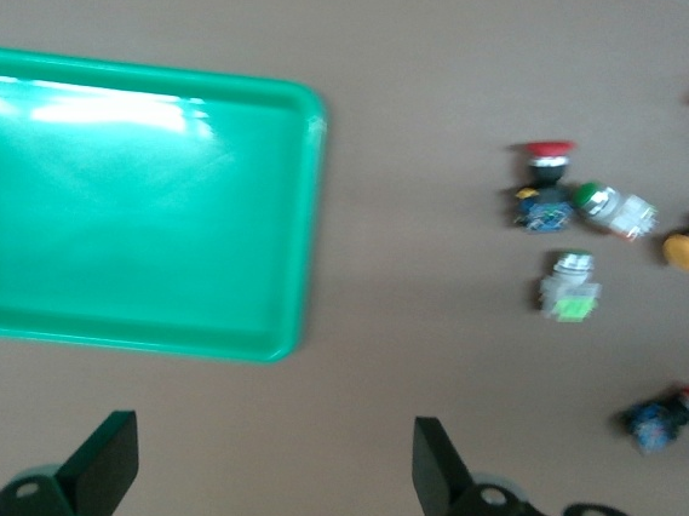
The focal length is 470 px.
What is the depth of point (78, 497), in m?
0.113
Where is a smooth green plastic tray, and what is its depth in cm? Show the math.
Position in the image: (116, 205)
Endpoints: (92, 343), (124, 64)
Size in the image = √((124 − 92)² + (343 − 64)²) = 281 px
True size ≈ 24.8 cm
Depth = focal length × true size / size in the image = 470 × 24.8 / 281 = 41.5 cm
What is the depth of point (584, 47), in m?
0.405
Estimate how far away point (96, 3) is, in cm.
38.6
